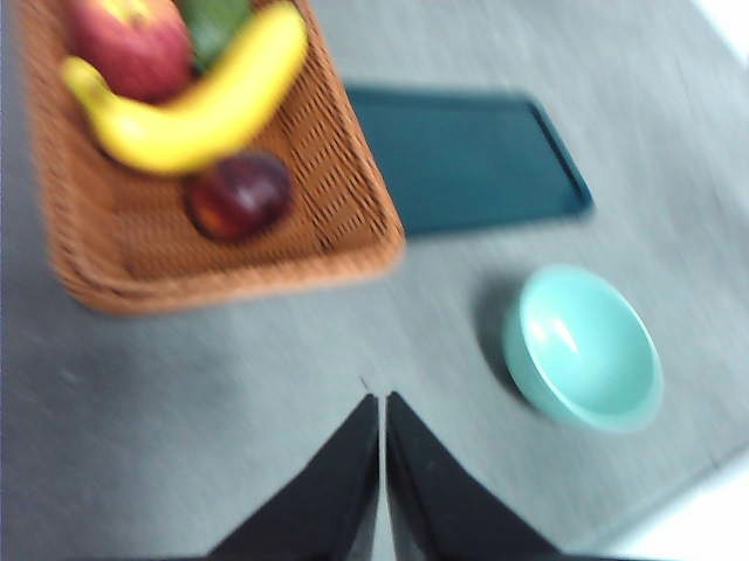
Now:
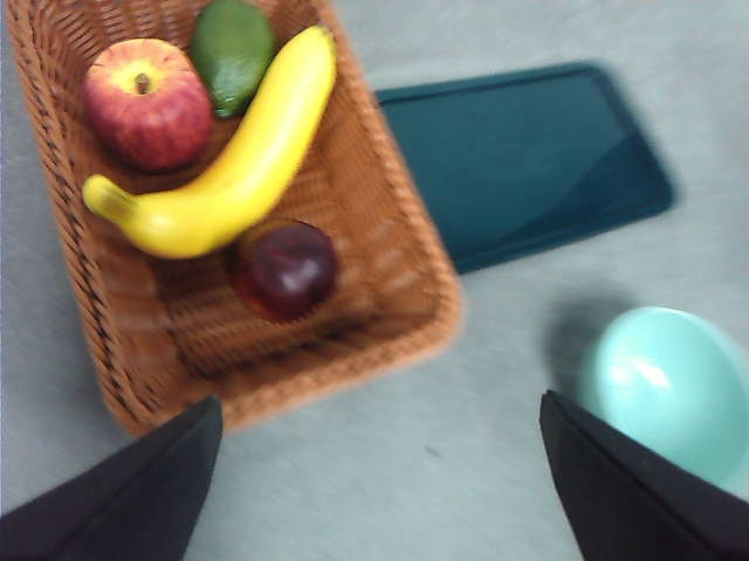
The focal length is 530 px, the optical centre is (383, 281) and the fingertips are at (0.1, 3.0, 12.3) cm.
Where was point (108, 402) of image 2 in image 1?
[57, 264]
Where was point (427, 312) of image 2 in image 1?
[370, 239]
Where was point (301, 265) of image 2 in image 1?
[258, 185]
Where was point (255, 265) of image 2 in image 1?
[215, 177]
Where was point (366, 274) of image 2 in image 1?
[315, 216]
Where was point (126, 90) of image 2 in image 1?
[116, 16]
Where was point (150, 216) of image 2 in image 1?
[123, 116]
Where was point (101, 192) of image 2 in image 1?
[85, 74]
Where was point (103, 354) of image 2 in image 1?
[59, 222]
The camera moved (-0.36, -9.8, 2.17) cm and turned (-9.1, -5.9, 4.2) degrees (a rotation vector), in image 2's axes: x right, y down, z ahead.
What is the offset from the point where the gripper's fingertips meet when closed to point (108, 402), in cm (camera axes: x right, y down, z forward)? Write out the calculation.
Match in image 1: (57, 264)
Lens distortion: small
Corrected for the turn = (57, 264) rotated by (9.1, 5.9, -4.2) degrees = (121, 203)
Parallax in y = 203 - 402 = -199 px
Pixels from centre = 203 - 281 = -78 px
Depth = (focal length * move down - pixels from centre * move ahead) / parallax = (530 * (-9.8) - (-78) * 2.17) / (-199) = (-5194 - (-169.26)) / (-199) = -5024.74 / (-199) = 25.2 cm
Right of the camera = (x - centre x) * depth / focal length = (108 - 383) * 25.2 / 530 = -13.1 cm
Down from the camera = (y - centre y) * depth / focal length = (402 - 281) * 25.2 / 530 = 5.8 cm
Offset = (right, down, depth) - fingertips = (-13.1, 5.8, 25.2) - (0.1, 3.0, 12.3) = (-13.2, 2.8, 12.9) cm
Between the fingers? no
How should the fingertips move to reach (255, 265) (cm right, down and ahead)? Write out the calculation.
Match in image 1: (215, 177)
Lens distortion: small
Corrected for the turn = (215, 177) rotated by (9.1, 5.9, -4.2) degrees = (257, 101)
Parallax in y = 101 - 265 = -164 px
Pixels from centre = 101 - 281 = -180 px
Depth = (focal length * move down - pixels from centre * move ahead) / parallax = (530 * (-9.8) - (-180) * 2.17) / (-164) = (-5194 - (-390.6)) / (-164) = -4803.4 / (-164) = 29.3 cm
Right of the camera = (x - centre x) * depth / focal length = (255 - 383) * 29.3 / 530 = -7.1 cm
Down from the camera = (y - centre y) * depth / focal length = (265 - 281) * 29.3 / 530 = -0.9 cm
Offset = (right, down, depth) - fingertips = (-7.1, -0.9, 29.3) - (0.1, 3.0, 12.3) = (-7.2, -3.9, 17.0) cm
Between the fingers? no
